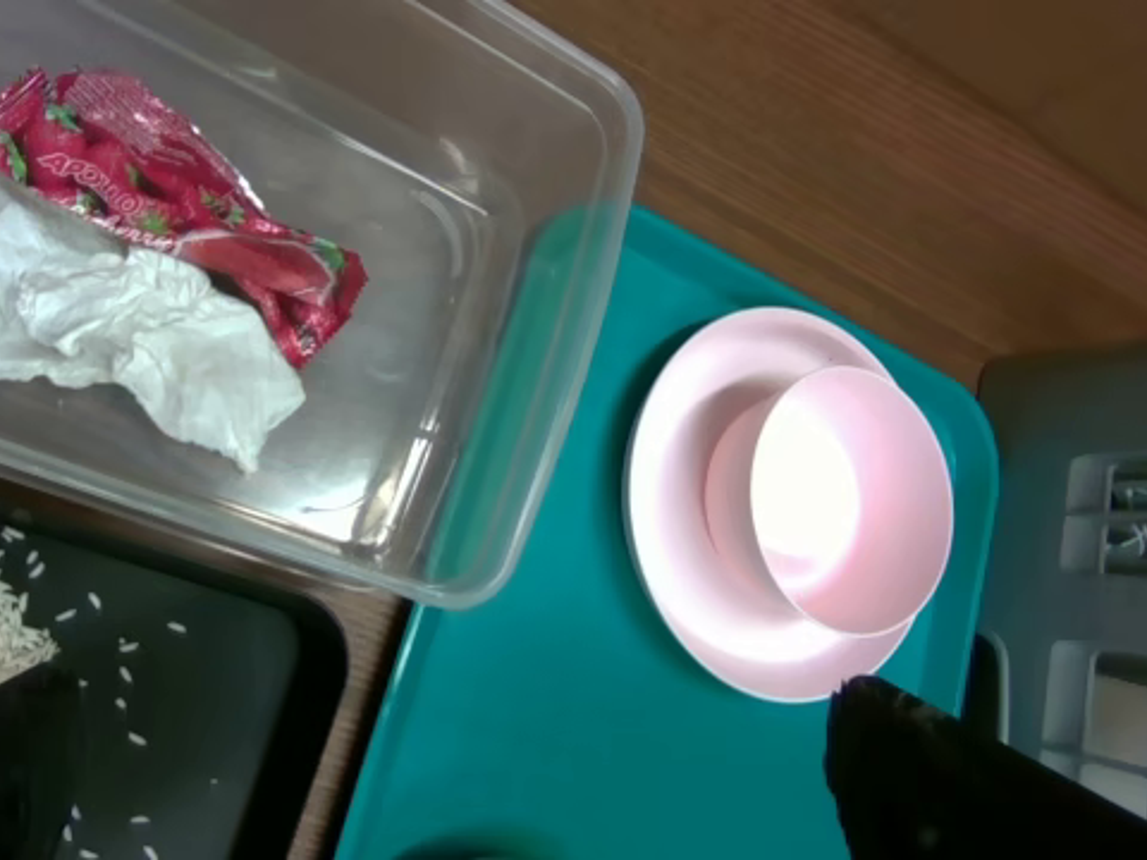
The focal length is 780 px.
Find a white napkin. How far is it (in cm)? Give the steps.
Pixel: (101, 311)
Edge pixels: (12, 379), (106, 238)
Size in the image = √((106 - 12)² + (379 - 238)²) = 169 px
Physical size ≈ 5.6 cm
Depth = focal length · physical size / size in the image = 780 · 5.6 / 169 = 25.8 cm
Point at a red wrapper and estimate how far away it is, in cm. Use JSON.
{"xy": [72, 132], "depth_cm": 24.9}
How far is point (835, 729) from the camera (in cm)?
9.5
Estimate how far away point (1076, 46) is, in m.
0.44
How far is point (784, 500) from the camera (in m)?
0.39
